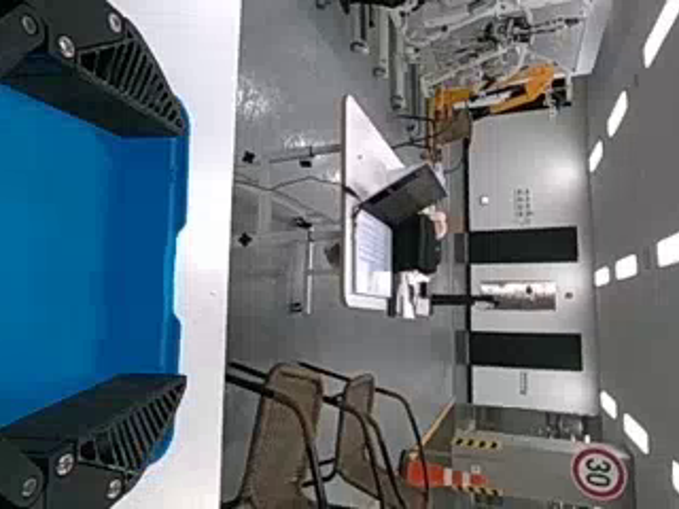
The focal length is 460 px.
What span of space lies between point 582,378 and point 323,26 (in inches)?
340.83

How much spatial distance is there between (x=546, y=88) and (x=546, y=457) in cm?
547.9

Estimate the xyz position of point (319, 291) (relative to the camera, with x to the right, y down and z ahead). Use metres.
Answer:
(-0.122, 0.228, 2.843)

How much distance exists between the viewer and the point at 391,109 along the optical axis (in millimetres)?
4583

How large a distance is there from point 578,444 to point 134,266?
8.378 metres

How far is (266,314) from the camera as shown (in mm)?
2222

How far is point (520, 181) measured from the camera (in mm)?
9294

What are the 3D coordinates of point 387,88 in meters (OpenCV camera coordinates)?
(0.464, -1.613, 4.432)

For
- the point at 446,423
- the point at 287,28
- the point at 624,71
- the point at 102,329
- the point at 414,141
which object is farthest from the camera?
the point at 446,423

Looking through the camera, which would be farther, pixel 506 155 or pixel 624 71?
pixel 506 155

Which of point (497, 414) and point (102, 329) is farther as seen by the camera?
point (497, 414)

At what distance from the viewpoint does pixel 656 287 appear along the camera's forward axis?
211.67 inches

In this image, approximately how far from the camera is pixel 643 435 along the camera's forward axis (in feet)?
19.756

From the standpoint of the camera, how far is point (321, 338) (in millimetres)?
2845

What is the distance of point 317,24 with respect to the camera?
2922 mm

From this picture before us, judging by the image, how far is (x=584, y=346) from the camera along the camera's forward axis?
8.960 metres

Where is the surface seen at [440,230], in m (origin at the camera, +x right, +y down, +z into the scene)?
(0.463, -0.112, 2.104)

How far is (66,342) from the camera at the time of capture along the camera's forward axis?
0.395m

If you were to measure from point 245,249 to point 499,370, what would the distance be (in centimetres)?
871.3

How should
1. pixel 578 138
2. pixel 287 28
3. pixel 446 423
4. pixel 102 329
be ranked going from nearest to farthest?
pixel 102 329
pixel 287 28
pixel 446 423
pixel 578 138

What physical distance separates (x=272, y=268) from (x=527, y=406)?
28.596 feet

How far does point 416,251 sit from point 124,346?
4.084ft

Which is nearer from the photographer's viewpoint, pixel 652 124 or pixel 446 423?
pixel 652 124
